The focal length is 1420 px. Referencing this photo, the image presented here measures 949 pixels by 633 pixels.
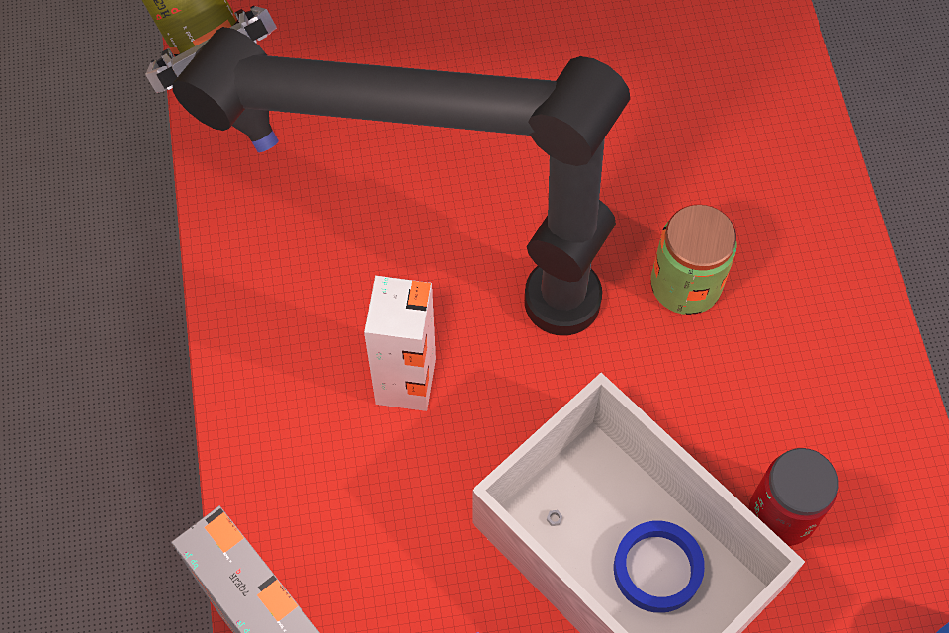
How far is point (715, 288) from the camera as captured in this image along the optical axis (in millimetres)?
1696

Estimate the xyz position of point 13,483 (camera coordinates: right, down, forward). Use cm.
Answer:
(-83.3, 30.1, 255.8)

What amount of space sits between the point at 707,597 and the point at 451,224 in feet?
1.852

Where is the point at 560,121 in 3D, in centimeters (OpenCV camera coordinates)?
(8.2, -18.5, 134.0)

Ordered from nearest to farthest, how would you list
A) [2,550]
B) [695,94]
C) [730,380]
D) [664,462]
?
[664,462] → [730,380] → [695,94] → [2,550]

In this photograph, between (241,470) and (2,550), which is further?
(2,550)

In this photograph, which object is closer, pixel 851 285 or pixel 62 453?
pixel 851 285

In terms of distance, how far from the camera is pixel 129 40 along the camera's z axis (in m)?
2.977

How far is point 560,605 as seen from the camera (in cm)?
156.9

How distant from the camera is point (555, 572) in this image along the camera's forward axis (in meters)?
1.491

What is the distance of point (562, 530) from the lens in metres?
1.631

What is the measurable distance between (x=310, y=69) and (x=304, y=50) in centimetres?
51.6

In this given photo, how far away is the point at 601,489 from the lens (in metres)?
1.653

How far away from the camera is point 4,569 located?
8.171 ft

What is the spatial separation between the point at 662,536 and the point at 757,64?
68.0 cm

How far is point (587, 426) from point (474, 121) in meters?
0.457

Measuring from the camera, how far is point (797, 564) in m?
1.495

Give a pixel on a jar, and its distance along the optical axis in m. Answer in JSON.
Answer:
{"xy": [693, 259], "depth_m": 1.639}
